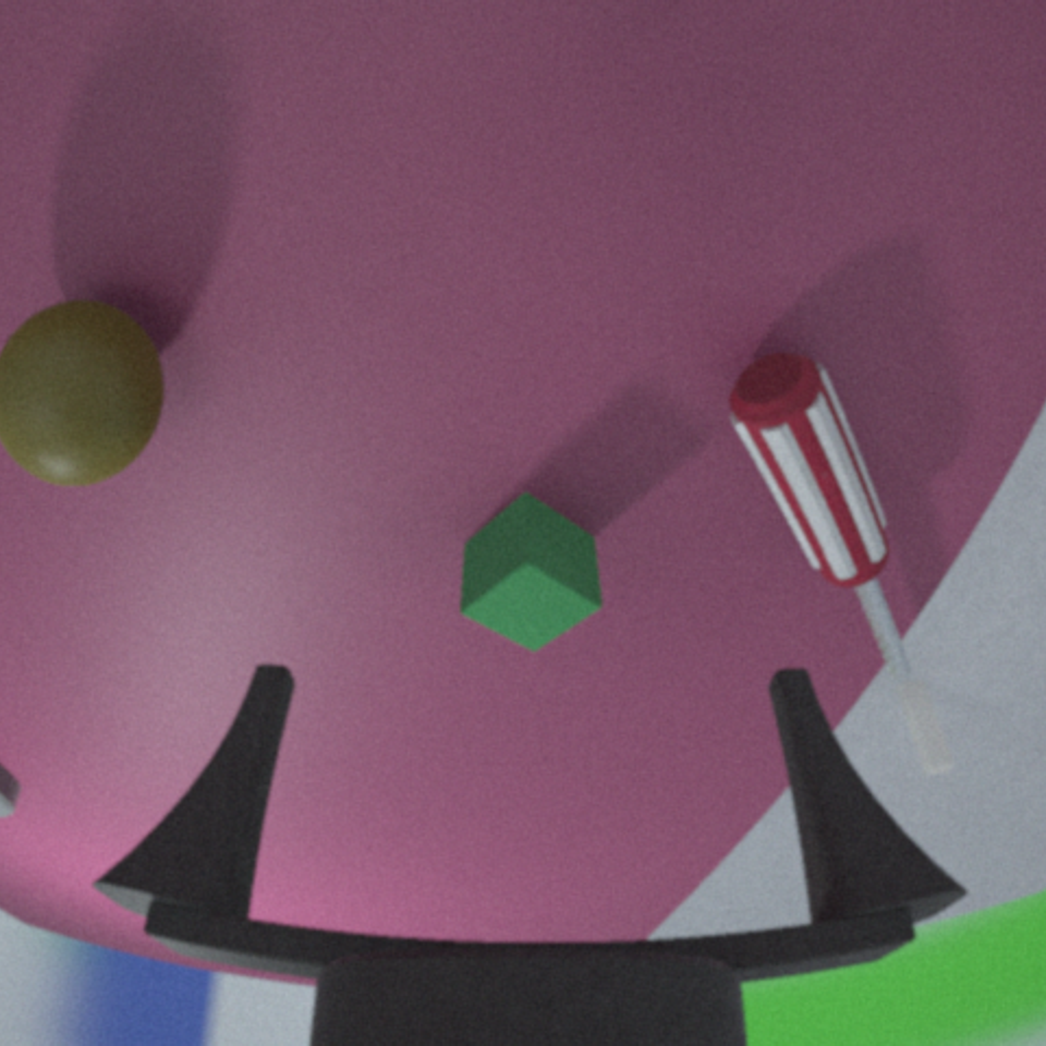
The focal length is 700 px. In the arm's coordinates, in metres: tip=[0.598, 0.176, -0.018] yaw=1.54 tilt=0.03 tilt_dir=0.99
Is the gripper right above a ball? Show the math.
Ball: pixel (77, 393)
Spot straight below the gripper: (526, 455)
Gap right in the picture ≈ -0.090 m
Gap up in the picture ≈ 0.047 m
Picture right, in the arm's axes = (cos(yaw), sin(yaw)) = (cos(1.54), sin(1.54)) = (0.031, 1.000)
Picture up, in the arm's axes = (-sin(yaw), cos(yaw)) = (-1.000, 0.031)
Move = gap right × picture right + gap up × picture up = -0.090 × (0.031, 1.000) + 0.047 × (-1.000, 0.031) = (-0.050, -0.089) m
Target = tip + move = (0.598, 0.176) + (-0.050, -0.089) = (0.548, 0.087) m
Length of the move = √((-0.050)² + (-0.089)²) = 0.102 m
Lined up (within 0.02 m)? 0.102 ≥ 0.02, so no
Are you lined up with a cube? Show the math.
Cube: pixel (530, 574)
Spot straight below the gripper: (526, 455)
Gap right in the picture ≈ 0.000 m
Gap up in the picture ≈ -0.016 m
Picture right, in the arm's axes = (cos(yaw), sin(yaw)) = (cos(1.54), sin(1.54)) = (0.031, 1.000)
Picture up, in the arm's axes = (-sin(yaw), cos(yaw)) = (-1.000, 0.031)
Move = gap right × picture right + gap up × picture up = 0.000 × (0.031, 1.000) + (-0.016) × (-1.000, 0.031) = (0.016, 0.000) m
Target = tip + move = (0.598, 0.176) + (0.016, 0.000) = (0.614, 0.176) m
Length of the move = √(0.016² + 0.000²) = 0.016 m
Lined up (within 0.02 m)? 0.016 < 0.02, so yes
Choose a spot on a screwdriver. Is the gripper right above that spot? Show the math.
Screwdriver: pixel (818, 480)
Spot straight below the gripper: (526, 455)
Gap right in the picture ≈ 0.069 m
Gap up in the picture ≈ 0.011 m, ignoring height (the point only appears below the landing spot because of the viewpoint)
Picture right, in the arm's axes = (cos(yaw), sin(yaw)) = (cos(1.54), sin(1.54)) = (0.031, 1.000)
Picture up, in the arm's axes = (-sin(yaw), cos(yaw)) = (-1.000, 0.031)
Move = gap right × picture right + gap up × picture up = 0.069 × (0.031, 1.000) + 0.011 × (-1.000, 0.031) = (-0.009, 0.069) m
Target = tip + move = (0.598, 0.176) + (-0.009, 0.069) = (0.589, 0.245) m
Length of the move = √((-0.009)² + 0.069²) = 0.070 m
Lined up (within 0.02 m)? 0.070 ≥ 0.02, so no
